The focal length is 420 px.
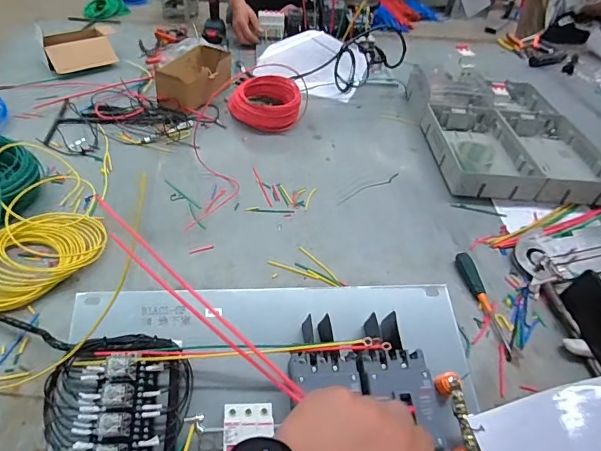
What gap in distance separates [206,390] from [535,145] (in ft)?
3.177

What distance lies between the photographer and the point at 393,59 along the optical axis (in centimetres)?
132.9

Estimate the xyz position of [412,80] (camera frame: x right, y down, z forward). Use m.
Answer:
(0.308, -0.405, 1.193)

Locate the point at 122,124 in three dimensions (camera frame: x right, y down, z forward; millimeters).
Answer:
(-431, -245, 975)

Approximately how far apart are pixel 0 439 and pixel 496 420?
646 mm

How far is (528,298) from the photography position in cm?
71.9

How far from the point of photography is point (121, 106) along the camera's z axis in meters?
0.993

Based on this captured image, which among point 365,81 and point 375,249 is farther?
point 365,81

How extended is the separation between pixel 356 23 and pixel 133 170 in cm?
95.5

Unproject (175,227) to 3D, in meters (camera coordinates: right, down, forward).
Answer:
(-0.230, 0.003, 0.752)

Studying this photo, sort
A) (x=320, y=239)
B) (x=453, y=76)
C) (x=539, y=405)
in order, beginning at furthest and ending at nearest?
(x=453, y=76) → (x=320, y=239) → (x=539, y=405)

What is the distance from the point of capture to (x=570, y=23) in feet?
6.096

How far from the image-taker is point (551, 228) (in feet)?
2.935

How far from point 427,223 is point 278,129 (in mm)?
430

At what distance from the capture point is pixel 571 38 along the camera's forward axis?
1909 millimetres

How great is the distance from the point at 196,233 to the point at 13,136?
20.27 inches

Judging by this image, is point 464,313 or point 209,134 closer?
point 464,313

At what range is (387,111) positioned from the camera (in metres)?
1.121

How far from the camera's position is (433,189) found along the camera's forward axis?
923mm

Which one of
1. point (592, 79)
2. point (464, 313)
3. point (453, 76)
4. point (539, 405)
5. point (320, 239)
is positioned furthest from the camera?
point (592, 79)

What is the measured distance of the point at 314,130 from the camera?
41.34 inches

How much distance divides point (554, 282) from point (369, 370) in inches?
17.08

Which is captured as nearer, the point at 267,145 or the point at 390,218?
the point at 390,218
